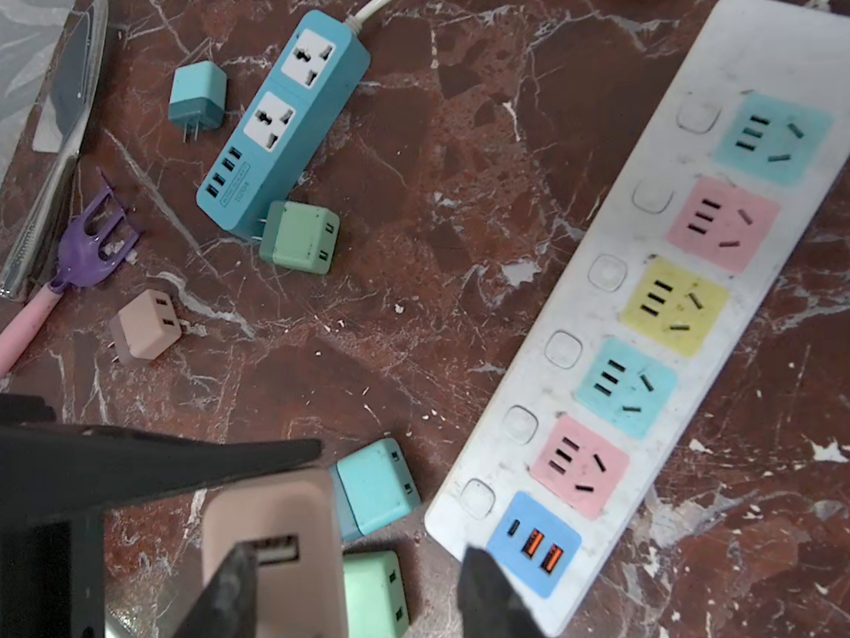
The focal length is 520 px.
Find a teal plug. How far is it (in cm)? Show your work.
Position in the image: (301, 228)
Endpoints: (264, 229), (335, 243)
Apparent span = sqrt((335 - 264)^2 + (243 - 229)^2) = 72 px
Actual span ≈ 5.1 cm
Depth = focal length * actual span / apparent span = 520 * 5.1 / 72 = 36.8 cm
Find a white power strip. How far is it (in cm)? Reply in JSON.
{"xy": [787, 74], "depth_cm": 24.2}
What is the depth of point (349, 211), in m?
0.369
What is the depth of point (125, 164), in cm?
48.5
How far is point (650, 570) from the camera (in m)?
0.256
